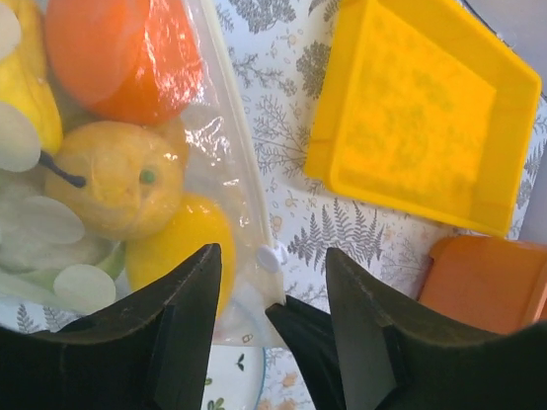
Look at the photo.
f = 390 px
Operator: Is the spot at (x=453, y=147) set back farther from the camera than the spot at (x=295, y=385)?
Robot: yes
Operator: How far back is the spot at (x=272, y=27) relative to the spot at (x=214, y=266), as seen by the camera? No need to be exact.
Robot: approx. 24 cm
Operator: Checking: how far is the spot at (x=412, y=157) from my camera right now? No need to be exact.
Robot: approx. 52 cm
